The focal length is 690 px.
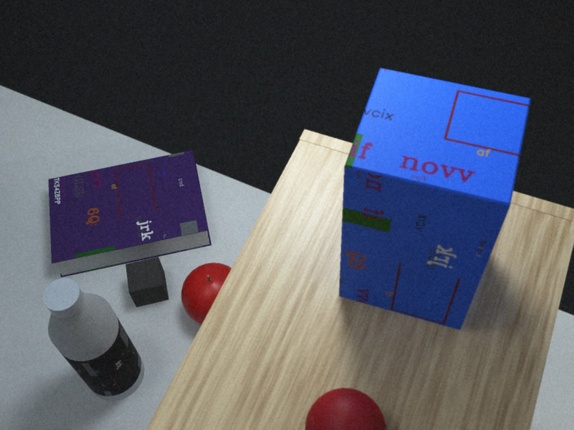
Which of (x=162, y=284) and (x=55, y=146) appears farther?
(x=55, y=146)

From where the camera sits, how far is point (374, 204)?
31.2 centimetres

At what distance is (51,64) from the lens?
202.6 centimetres

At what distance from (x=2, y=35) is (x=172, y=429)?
2.04 meters

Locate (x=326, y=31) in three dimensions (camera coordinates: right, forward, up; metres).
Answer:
(0.117, 2.052, 0.547)

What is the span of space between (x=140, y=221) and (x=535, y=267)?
48.7cm

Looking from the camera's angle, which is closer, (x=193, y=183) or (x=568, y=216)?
(x=568, y=216)

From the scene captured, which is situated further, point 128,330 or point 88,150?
point 88,150

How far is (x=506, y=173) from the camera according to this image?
0.29m

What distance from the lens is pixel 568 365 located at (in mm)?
698

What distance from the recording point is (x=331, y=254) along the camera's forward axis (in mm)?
415

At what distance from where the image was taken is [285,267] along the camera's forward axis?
41.2 cm

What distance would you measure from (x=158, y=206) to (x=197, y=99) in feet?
3.87

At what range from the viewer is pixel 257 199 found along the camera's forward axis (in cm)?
82.8

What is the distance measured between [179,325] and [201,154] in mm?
1113

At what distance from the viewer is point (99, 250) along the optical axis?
75.9cm

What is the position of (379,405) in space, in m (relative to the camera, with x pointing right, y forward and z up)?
(0.049, 0.364, -0.101)
